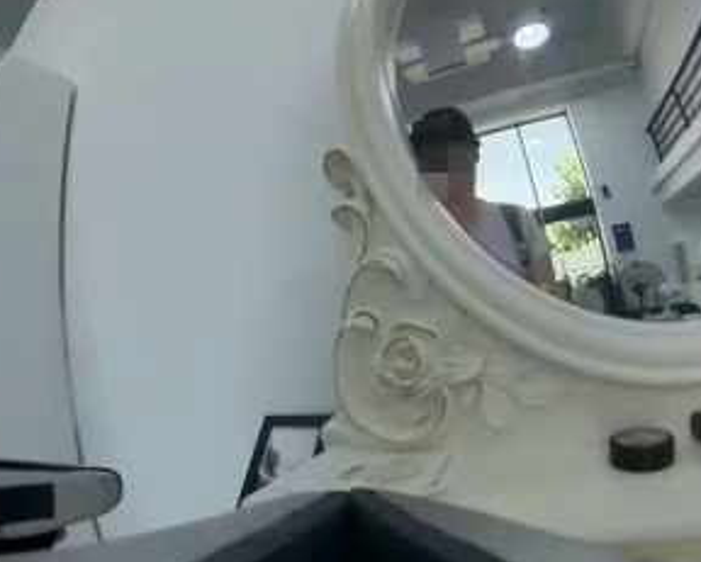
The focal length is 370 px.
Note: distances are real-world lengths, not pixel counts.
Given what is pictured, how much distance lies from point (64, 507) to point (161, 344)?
50.7 centimetres

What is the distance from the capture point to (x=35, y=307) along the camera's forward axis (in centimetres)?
77.5

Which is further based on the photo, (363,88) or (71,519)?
(363,88)

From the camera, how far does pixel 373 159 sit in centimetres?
35.3

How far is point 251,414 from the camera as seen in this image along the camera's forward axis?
49.0 centimetres

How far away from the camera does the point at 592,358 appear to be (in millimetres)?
252

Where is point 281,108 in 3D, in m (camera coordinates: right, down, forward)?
(-0.100, -0.251, 0.504)

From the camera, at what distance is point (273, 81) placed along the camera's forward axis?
0.52 metres

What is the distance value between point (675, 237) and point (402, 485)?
31.5cm

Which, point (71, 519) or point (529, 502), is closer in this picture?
point (71, 519)

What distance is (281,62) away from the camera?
0.51 metres

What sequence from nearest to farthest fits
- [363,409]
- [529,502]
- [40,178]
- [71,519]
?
[71,519]
[529,502]
[363,409]
[40,178]

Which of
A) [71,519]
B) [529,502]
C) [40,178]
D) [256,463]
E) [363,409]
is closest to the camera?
[71,519]

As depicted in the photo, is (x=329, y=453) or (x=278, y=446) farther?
(x=278, y=446)

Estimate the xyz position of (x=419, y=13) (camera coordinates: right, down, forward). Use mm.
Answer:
(80, -313, 375)

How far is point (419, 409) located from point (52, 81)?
1334 mm

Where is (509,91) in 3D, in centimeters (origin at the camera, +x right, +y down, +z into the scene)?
(16.1, -19.5, 33.7)

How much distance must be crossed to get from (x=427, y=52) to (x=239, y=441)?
1.844 ft

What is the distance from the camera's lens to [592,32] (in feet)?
0.99

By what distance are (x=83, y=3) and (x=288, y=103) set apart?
1.42 metres

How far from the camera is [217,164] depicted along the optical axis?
22.15 inches

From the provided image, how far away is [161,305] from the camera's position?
61.3 centimetres

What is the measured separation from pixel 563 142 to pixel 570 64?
0.09 meters
